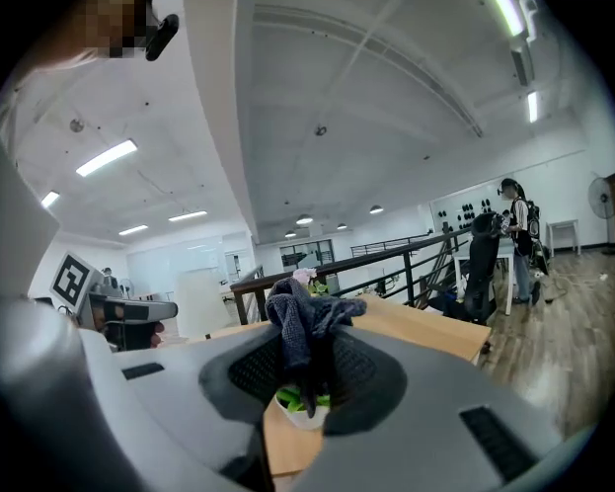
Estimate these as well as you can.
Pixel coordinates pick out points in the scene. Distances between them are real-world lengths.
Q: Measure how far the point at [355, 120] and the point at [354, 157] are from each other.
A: Looks like 1.209 m.
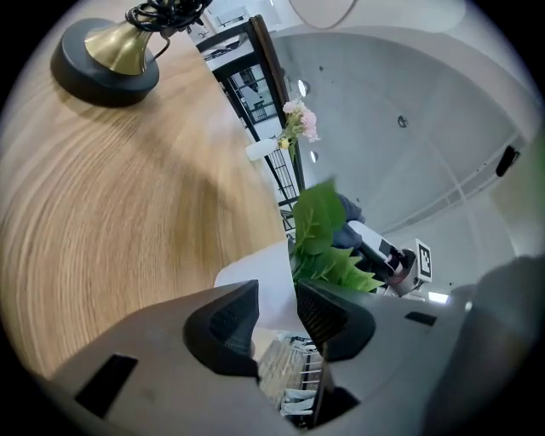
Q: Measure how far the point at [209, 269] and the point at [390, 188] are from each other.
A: Looks like 4.025 m.
